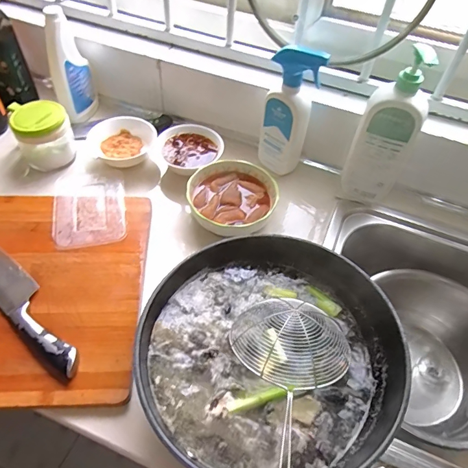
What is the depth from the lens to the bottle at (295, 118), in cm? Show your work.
Edges: (304, 46), (267, 169)
Actual size across the line of sight ~ 22.2 cm
Apparent size = sqrt((304 - 267)**2 + (169 - 46)**2) = 128 px
Focal length ~ 390 px
Depth = focal length * actual size / apparent size = 390 * 22.2 / 128 = 67.6 cm
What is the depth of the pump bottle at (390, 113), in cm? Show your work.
Edges: (425, 44), (357, 200)
Actual size across the line of sight ~ 27.8 cm
Apparent size = sqrt((425 - 357)**2 + (200 - 44)**2) = 170 px
Depth = focal length * actual size / apparent size = 390 * 27.8 / 170 = 63.8 cm
